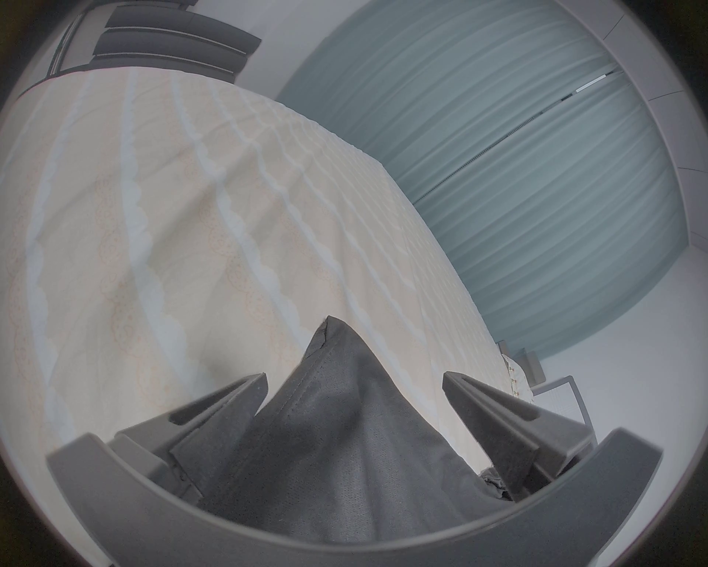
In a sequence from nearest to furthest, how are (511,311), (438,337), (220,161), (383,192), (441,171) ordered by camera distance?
(220,161)
(438,337)
(383,192)
(441,171)
(511,311)

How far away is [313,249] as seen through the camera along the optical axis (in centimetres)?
18.7

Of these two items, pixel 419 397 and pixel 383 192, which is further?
pixel 383 192

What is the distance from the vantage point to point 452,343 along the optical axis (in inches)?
14.09

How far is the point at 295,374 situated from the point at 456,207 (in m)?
1.351

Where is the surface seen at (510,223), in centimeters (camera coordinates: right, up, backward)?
(102.4, 38.5, -99.4)

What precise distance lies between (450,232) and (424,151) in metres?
0.567

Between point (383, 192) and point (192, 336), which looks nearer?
point (192, 336)

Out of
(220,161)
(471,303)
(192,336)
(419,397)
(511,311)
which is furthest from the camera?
(511,311)

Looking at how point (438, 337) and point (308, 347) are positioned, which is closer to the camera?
point (308, 347)

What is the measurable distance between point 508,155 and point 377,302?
4.547 ft

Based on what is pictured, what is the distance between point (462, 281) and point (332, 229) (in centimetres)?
132.1

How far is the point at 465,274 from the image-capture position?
4.072 ft

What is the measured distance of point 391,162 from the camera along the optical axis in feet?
3.852

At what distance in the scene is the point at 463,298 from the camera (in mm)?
754

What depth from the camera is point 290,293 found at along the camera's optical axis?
0.142 meters

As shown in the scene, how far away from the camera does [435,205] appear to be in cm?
116.7

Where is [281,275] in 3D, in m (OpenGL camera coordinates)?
(-0.056, 0.006, -0.145)

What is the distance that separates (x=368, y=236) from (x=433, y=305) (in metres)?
0.197

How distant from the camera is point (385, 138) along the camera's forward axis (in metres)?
1.118

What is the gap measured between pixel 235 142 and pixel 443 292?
1.795ft

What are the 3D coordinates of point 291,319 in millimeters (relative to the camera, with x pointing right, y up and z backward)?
(-44, -26, -132)

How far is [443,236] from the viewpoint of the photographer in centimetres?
121.8
